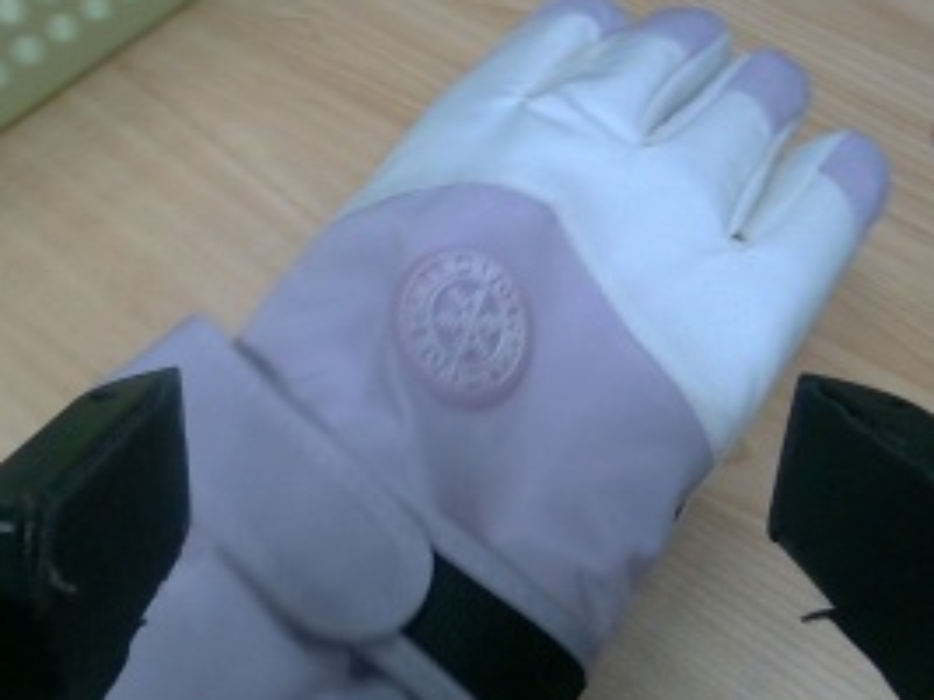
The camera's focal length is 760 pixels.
[request] Check whether the width of the round embossed crest at (460, 309) is under 1.3 cm.
[reply] no
[request] Find the depth of the round embossed crest at (460, 309). [cm] Roughly is fine.
[reply] 14
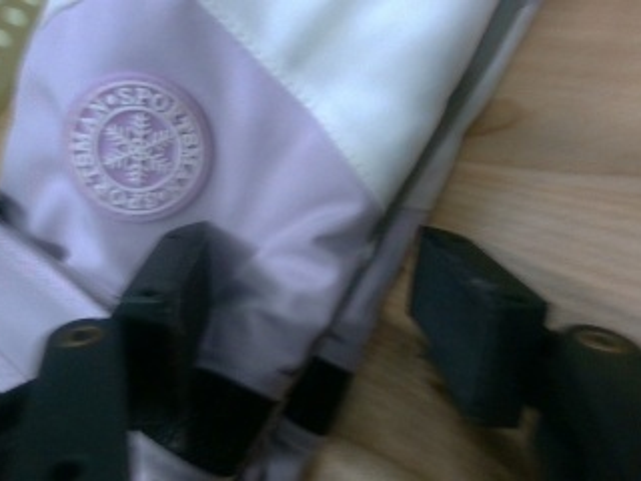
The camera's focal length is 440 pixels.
[request] Check whether the width of the round embroidered snowflake badge at (137, 125) is under 2 cm.
[reply] no
[request] Find the depth of the round embroidered snowflake badge at (137, 125). [cm] Roughly is fine.
[reply] 10
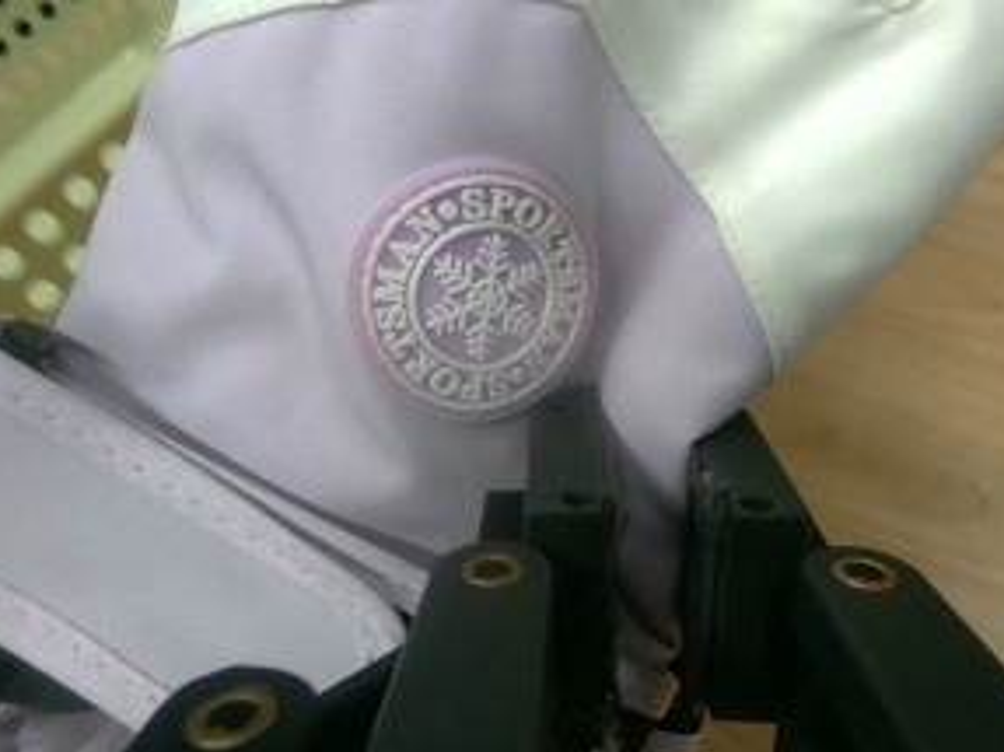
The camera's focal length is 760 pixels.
[request] Find the depth of the round embroidered snowflake badge at (474, 260). [cm] Roughly is fine.
[reply] 9
